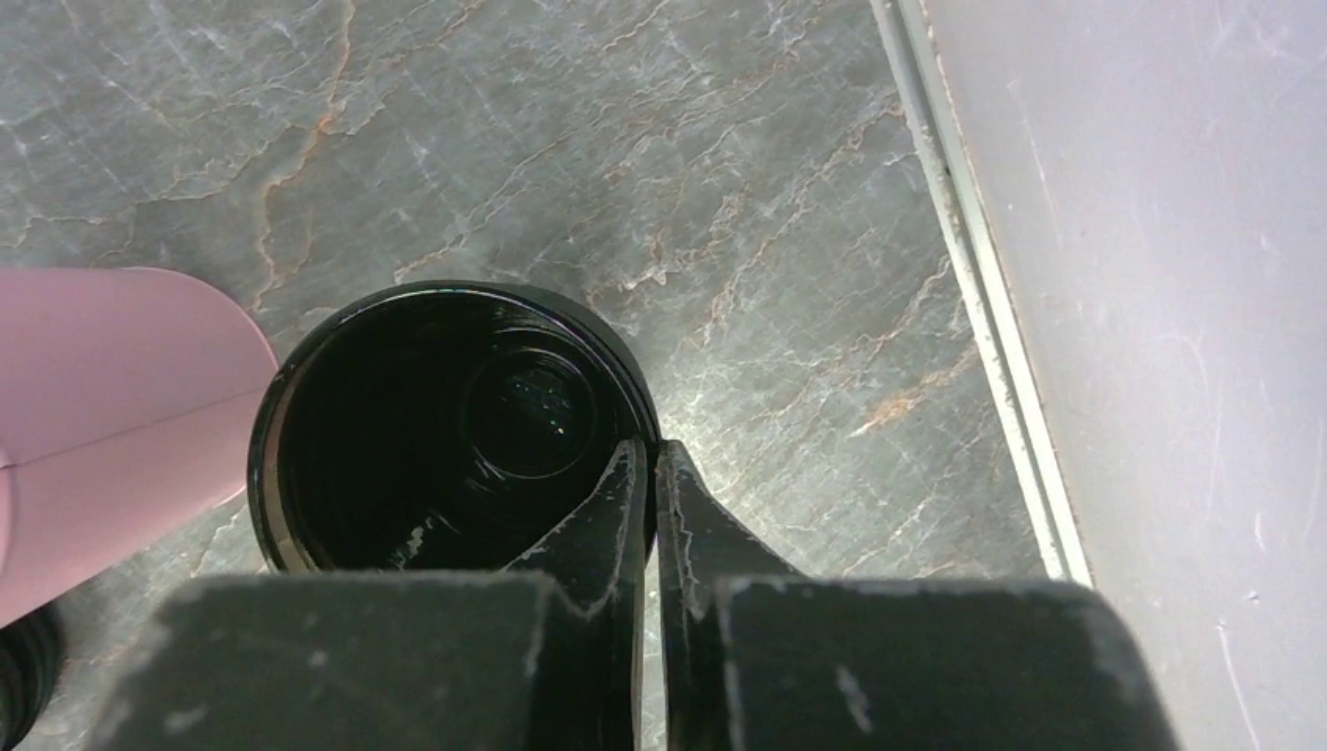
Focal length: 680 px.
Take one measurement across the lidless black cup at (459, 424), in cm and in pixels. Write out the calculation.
True size ≈ 8.7 cm
Edges: (255, 427), (655, 423)
Size in the image = √((655 - 255)² + (427 - 423)²) = 400 px
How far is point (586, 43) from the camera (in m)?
0.28
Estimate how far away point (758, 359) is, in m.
0.30
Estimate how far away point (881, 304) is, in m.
0.30
